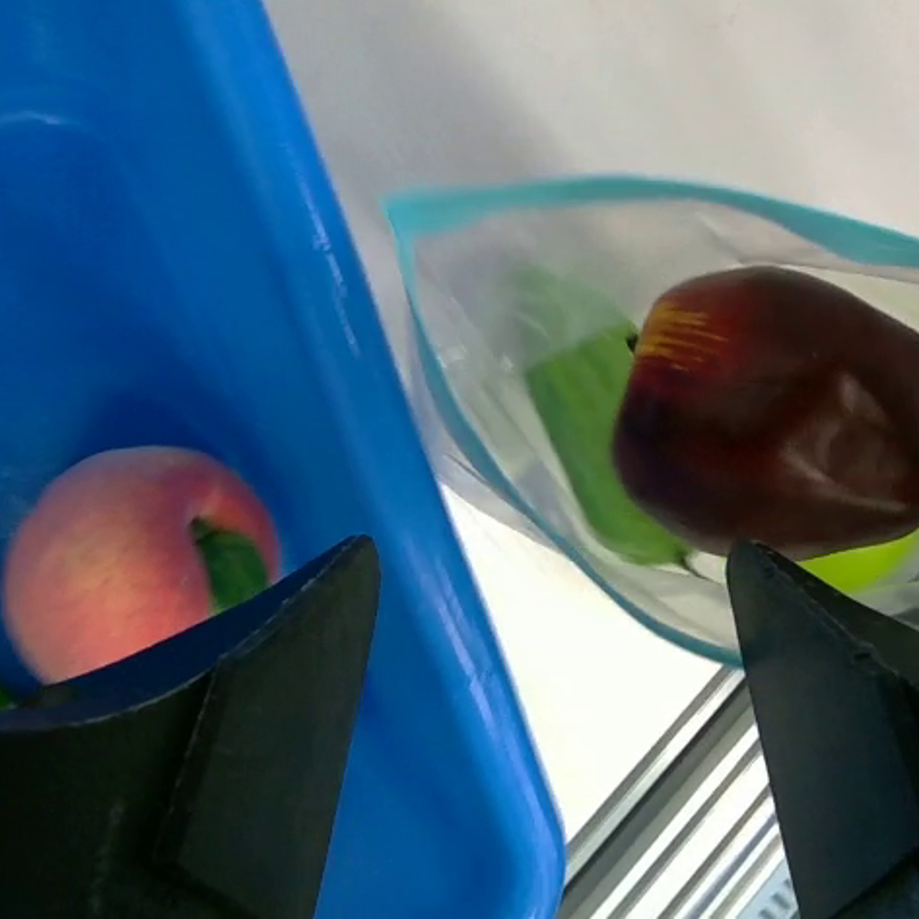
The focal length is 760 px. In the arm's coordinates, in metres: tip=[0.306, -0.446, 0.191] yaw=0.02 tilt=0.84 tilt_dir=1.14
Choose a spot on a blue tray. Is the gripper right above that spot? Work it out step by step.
Blue tray: at (152, 276)
Going straight down, the gripper lands at: (372, 455)
Gap right in the picture ≈ -0.074 m
Gap up in the picture ≈ 0.064 m
Picture right, in the arm's axes = (cos(yaw), sin(yaw)) = (cos(0.02), sin(0.02)) = (1.000, 0.020)
Picture up, in the arm's axes = (-sin(yaw), cos(yaw)) = (-0.020, 1.000)
Move = gap right × picture right + gap up × picture up = -0.074 × (1.000, 0.020) + 0.064 × (-0.020, 1.000) = (-0.075, 0.063) m
Target = tip + move = (0.306, -0.446) + (-0.075, 0.063) = (0.231, -0.383) m
Distance to move = √((-0.075)² + 0.063²) = 0.098 m
Lined up (within 0.02 m)? 0.098 ≥ 0.02, so no
